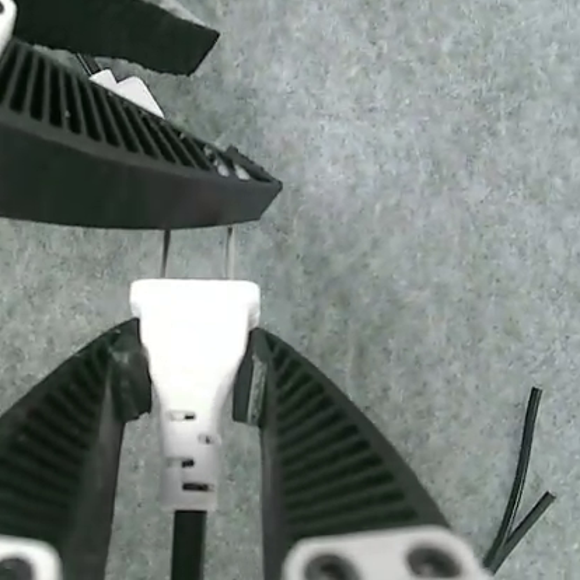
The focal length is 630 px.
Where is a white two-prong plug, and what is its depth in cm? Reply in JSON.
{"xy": [195, 322], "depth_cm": 12.8}
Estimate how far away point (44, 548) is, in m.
0.08
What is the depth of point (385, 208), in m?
0.31
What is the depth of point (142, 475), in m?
0.28
